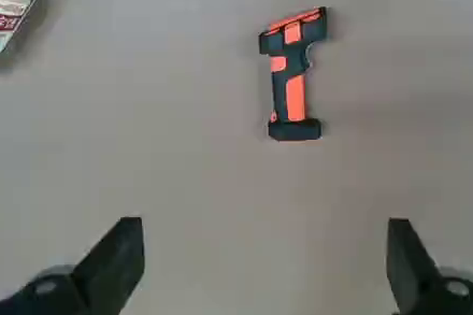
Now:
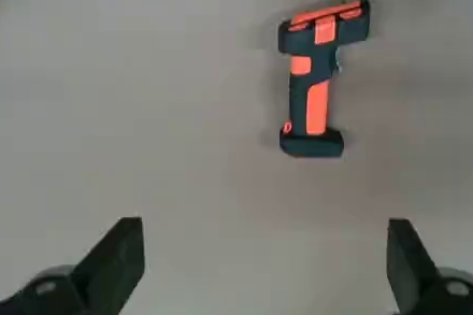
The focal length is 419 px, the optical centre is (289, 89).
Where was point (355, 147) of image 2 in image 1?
[332, 130]
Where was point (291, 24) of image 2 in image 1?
[267, 31]
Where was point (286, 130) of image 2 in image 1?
[272, 120]
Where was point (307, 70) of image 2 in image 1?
[283, 67]
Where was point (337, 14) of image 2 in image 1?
[301, 19]
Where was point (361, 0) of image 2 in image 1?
[321, 8]
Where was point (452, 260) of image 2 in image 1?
[432, 233]
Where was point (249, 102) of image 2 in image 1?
[242, 100]
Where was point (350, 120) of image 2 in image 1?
[328, 109]
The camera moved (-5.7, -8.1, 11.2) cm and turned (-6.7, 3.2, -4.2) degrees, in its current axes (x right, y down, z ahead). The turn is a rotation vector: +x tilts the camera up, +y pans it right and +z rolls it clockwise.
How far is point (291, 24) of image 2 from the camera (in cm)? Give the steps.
Same point in image 1: (267, 31)
Lens distortion: small
Corrected for the turn = (267, 31) rotated by (6.7, -3.2, 4.2) degrees = (249, -23)
Disparity in y = -23 − 24 = -47 px
Pixels from centre = -23 − 89 = -112 px
Depth = (focal length × move down − pixels from centre × move ahead) ÷ disparity = (419 × (-8.1) − (-112) × 11.2) ÷ (-47) = (-3393.9 − (-1254.4)) ÷ (-47) = -2139.5 ÷ (-47) = 45.5 cm
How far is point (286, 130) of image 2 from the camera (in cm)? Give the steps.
Same point in image 1: (272, 120)
Lens distortion: small
Corrected for the turn = (272, 120) rotated by (6.7, -3.2, 4.2) degrees = (248, 69)
Disparity in y = 69 − 130 = -61 px
Pixels from centre = 69 − 89 = -20 px
Depth = (focal length × move down − pixels from centre × move ahead) ÷ disparity = (419 × (-8.1) − (-20) × 11.2) ÷ (-61) = (-3393.9 − (-224)) ÷ (-61) = -3169.9 ÷ (-61) = 52.0 cm
